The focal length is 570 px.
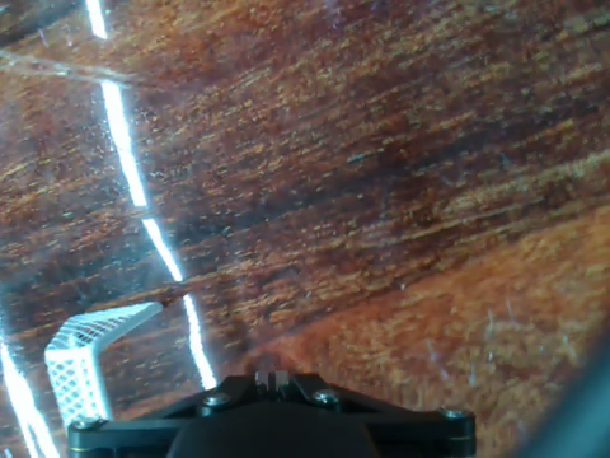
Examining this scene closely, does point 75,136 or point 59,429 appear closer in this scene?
point 75,136

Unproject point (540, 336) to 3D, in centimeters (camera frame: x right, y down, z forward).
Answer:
(10.5, 4.8, 26.2)

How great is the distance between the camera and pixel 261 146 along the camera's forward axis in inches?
10.81

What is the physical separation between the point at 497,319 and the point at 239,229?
128 mm

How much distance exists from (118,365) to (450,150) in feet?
0.69

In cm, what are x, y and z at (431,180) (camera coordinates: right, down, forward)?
(5.6, -2.2, 25.9)

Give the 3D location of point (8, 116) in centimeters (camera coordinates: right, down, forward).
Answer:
(-16.0, -6.1, 30.4)

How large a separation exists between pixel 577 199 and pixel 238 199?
15.2 centimetres

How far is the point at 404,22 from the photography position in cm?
24.9

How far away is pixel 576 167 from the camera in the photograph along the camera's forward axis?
0.804ft

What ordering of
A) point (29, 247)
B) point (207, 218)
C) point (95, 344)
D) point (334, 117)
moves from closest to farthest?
1. point (95, 344)
2. point (334, 117)
3. point (207, 218)
4. point (29, 247)

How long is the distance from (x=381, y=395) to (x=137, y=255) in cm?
14.4

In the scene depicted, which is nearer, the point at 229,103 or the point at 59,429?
the point at 229,103

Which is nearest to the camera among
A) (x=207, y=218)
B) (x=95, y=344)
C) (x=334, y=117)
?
(x=95, y=344)

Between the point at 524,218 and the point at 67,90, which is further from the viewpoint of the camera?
the point at 67,90

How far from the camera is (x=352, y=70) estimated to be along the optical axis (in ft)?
0.85

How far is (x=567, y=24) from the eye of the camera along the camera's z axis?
0.771ft

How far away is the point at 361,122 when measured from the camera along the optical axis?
10.29 inches

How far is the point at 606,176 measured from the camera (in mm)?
243

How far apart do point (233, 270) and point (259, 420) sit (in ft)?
0.60

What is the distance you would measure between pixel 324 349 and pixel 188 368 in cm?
7.6

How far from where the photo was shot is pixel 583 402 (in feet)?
0.86

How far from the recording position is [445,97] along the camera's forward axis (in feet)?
0.82
